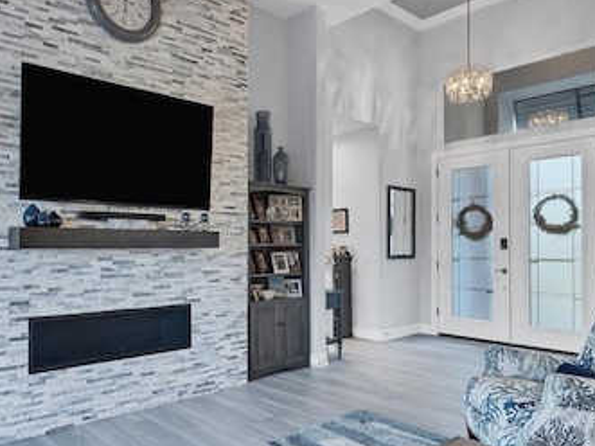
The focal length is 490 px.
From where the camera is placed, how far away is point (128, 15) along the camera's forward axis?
12.2ft

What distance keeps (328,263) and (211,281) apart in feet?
6.89

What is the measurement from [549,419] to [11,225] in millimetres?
3229

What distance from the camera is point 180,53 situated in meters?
4.10

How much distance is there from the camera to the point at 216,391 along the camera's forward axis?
13.5 feet

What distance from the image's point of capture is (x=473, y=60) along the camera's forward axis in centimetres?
674

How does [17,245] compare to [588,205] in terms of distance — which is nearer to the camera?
[17,245]

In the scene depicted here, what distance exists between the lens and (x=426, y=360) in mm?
5395

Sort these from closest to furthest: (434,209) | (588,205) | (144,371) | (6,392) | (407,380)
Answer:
(6,392)
(144,371)
(407,380)
(588,205)
(434,209)

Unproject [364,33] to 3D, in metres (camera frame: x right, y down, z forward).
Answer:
(0.77, -2.32, 6.39)

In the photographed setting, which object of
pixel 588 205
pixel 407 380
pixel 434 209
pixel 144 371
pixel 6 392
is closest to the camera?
pixel 6 392

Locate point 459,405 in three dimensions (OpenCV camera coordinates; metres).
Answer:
(1.20, 1.40, 3.92)

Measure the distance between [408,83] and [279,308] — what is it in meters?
3.87

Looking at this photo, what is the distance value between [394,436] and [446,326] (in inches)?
152

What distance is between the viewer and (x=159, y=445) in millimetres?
2968

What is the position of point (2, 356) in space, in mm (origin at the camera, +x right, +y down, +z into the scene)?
(-1894, 861, 2903)

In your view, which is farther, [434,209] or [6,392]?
[434,209]

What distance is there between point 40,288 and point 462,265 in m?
5.30

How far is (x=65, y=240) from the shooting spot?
309 cm

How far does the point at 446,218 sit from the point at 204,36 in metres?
4.10

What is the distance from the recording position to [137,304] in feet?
12.0

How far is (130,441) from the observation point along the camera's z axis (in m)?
3.01
